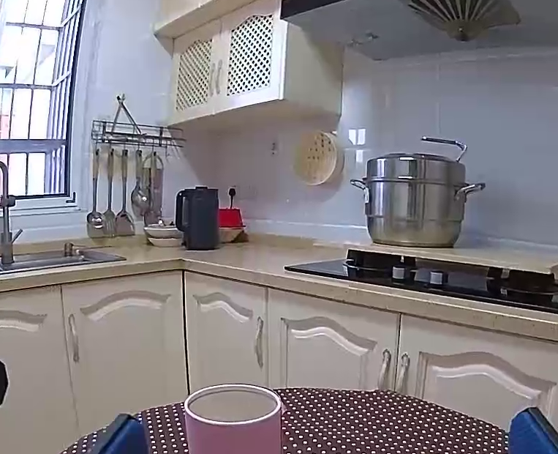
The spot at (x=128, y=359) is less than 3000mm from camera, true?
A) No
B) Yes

B

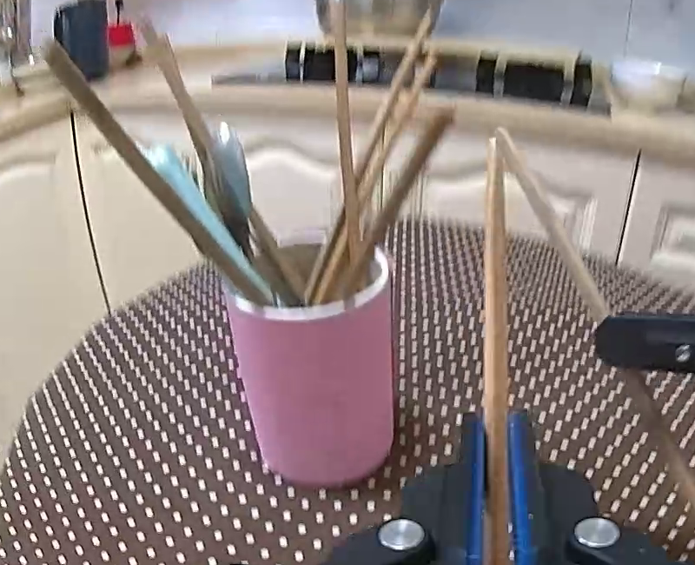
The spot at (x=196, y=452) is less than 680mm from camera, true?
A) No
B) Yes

B

